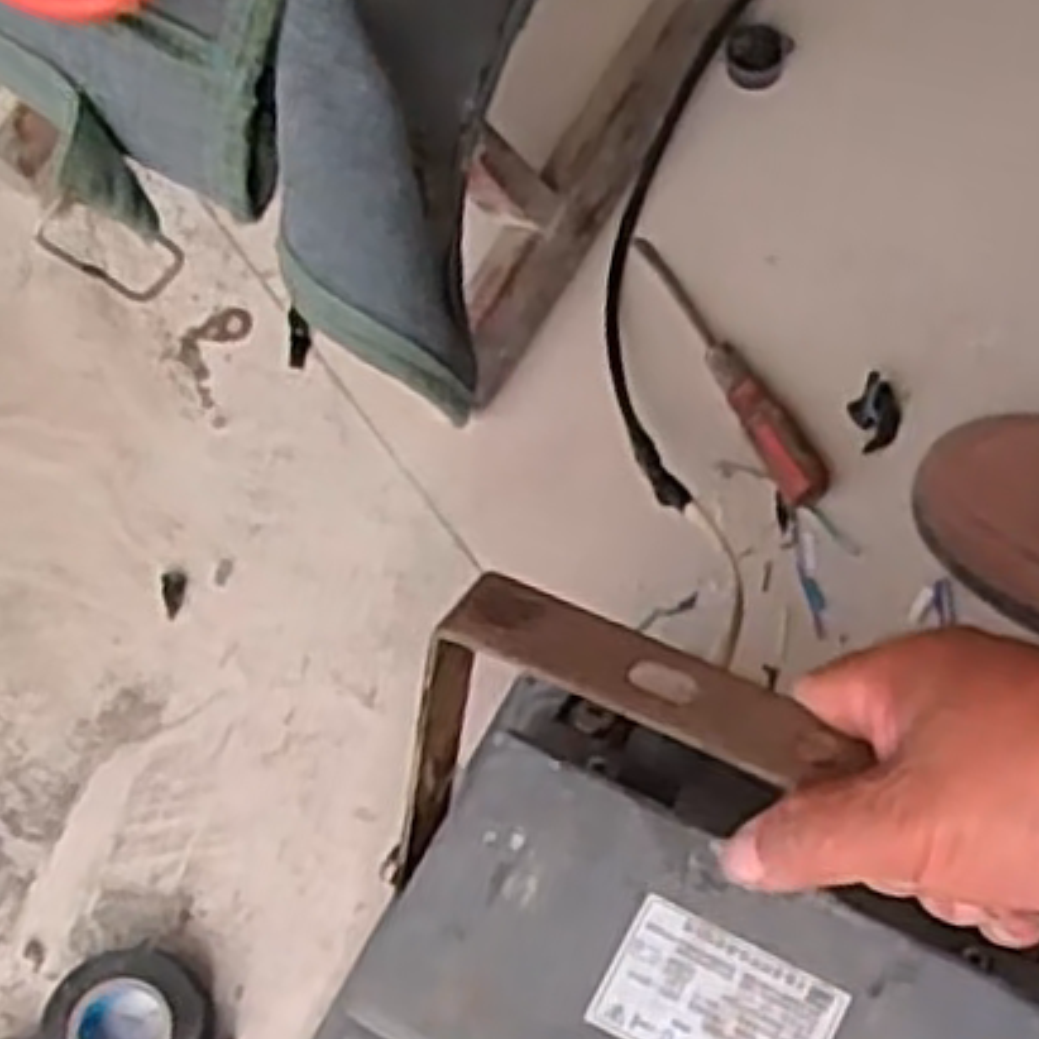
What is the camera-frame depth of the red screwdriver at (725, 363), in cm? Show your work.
Edge pixels: (648, 240), (812, 509)
Actual size across the view ≈ 13.4 cm
Apparent size = √((812 - 648)² + (509 - 240)²) = 315 px
Focal length ≈ 1570 px
Distance = focal length × actual size / apparent size = 1570 × 13.4 / 315 = 66.8 cm
